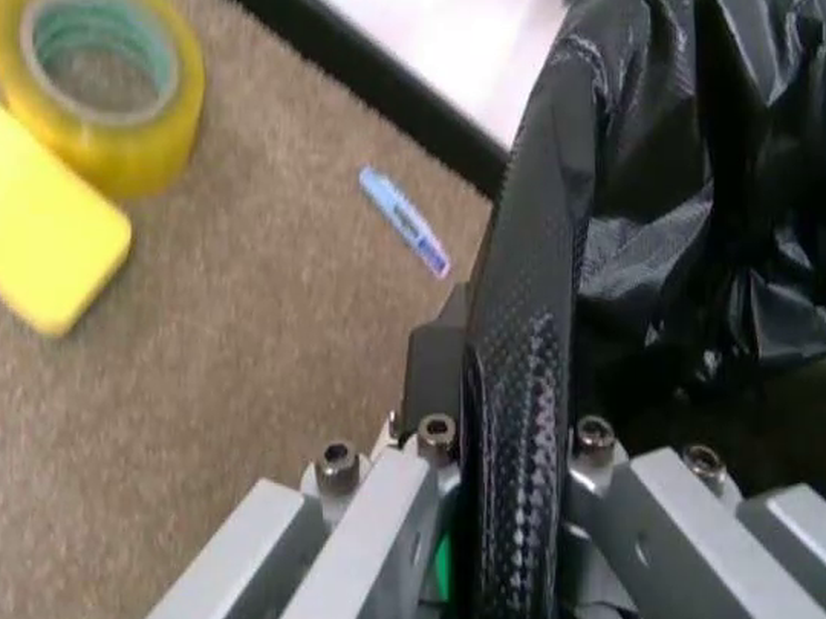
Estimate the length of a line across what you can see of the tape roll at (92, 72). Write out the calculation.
Real size ≈ 12.4 cm
Edge pixels: (33, 132), (166, 0)
Size in the image = √((166 - 33)² + (132 - 0)²) = 187 px
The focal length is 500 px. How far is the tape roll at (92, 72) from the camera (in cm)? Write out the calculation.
Distance from the camera = focal length · real size / size in the image = 500 · 12.4 / 187 = 33.2 cm
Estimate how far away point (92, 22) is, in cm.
36.1
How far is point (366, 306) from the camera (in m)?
0.42
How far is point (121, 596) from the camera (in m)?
0.27
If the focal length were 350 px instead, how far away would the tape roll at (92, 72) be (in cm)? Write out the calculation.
Distance from the camera = focal length · real size / size in the image = 350 · 12.4 / 187 = 23.2 cm
